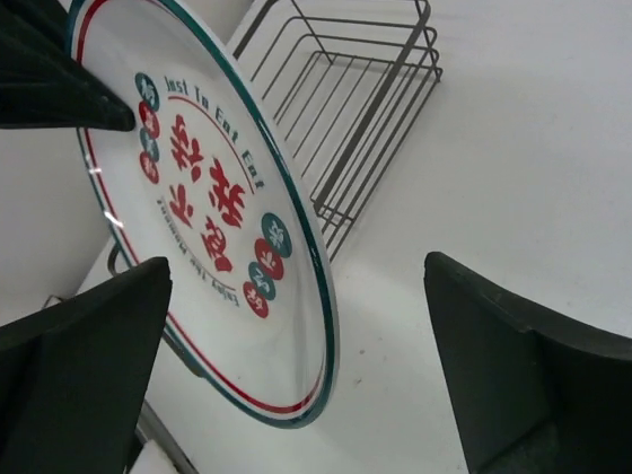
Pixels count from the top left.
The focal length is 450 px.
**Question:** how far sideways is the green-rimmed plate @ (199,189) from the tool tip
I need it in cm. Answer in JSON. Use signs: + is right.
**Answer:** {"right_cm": -4.5}

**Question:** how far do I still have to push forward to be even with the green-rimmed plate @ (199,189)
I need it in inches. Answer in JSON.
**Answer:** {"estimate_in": 2.1}

